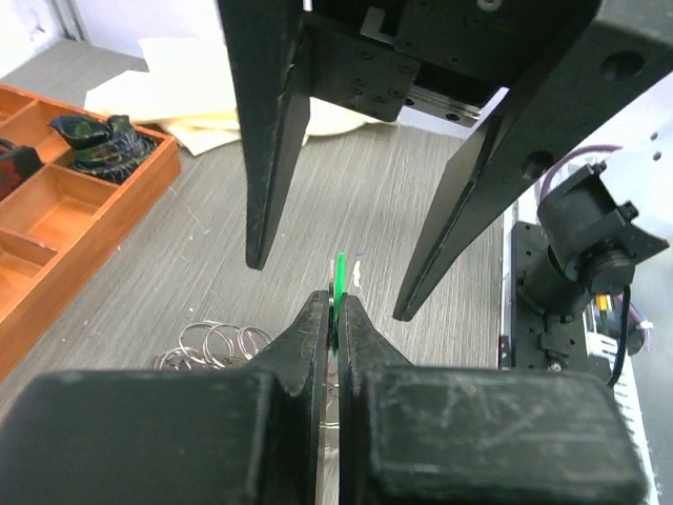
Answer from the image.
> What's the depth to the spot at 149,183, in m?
0.437 m
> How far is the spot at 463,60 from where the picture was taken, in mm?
122 mm
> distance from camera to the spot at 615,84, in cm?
9.3 cm
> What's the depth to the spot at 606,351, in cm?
40.5 cm
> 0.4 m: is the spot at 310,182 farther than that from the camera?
yes
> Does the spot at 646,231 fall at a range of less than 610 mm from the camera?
yes
